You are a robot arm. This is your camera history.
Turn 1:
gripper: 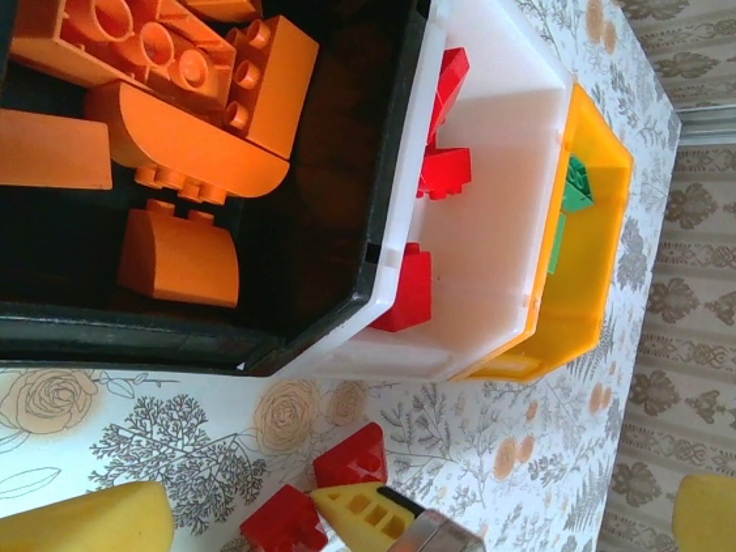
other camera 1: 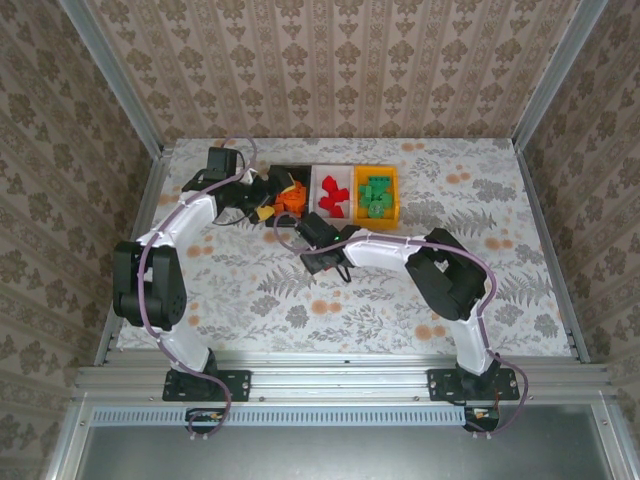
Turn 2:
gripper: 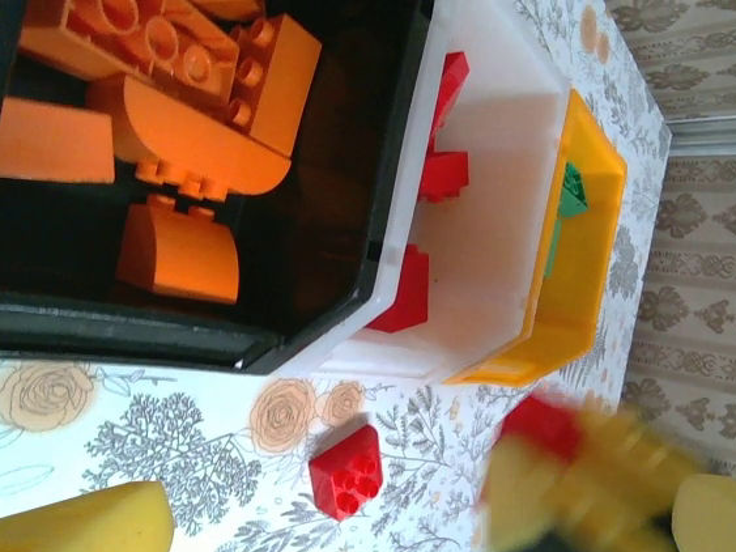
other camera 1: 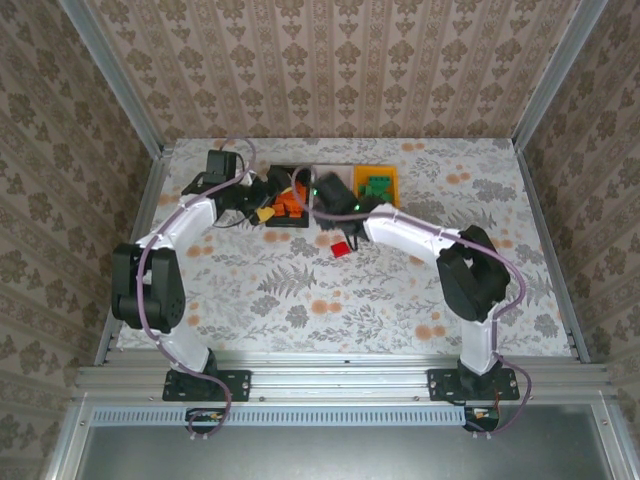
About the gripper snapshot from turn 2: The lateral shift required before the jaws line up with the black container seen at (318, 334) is 3.7cm to the left.
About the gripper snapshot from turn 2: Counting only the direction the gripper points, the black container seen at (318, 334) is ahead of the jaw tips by 9.9cm.
